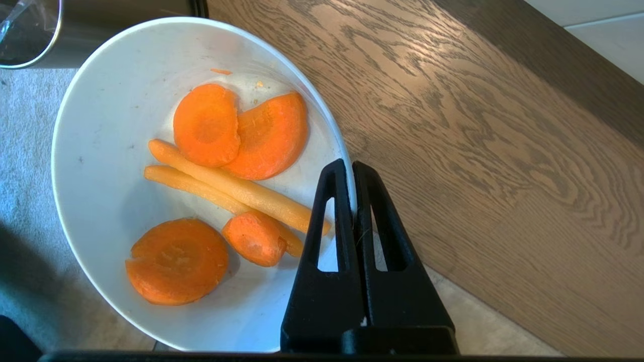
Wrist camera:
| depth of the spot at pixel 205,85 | 141 millimeters |
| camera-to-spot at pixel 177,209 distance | 161 millimeters |
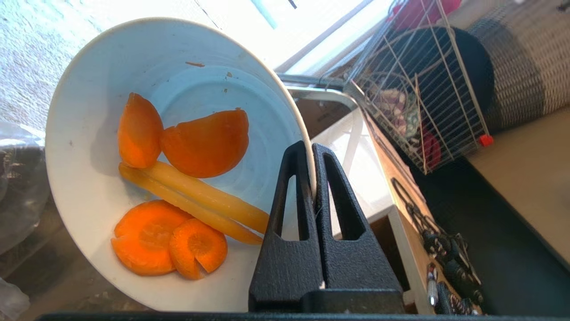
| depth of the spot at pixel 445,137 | 1047 millimeters |
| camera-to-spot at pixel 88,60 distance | 145 millimeters |
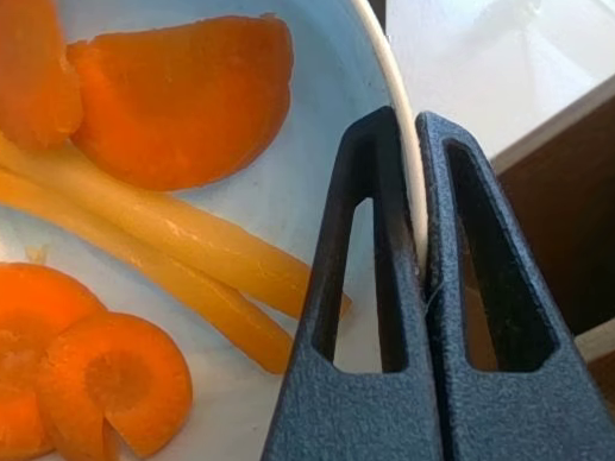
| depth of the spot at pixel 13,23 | 150 millimeters |
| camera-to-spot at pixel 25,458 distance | 150 millimeters |
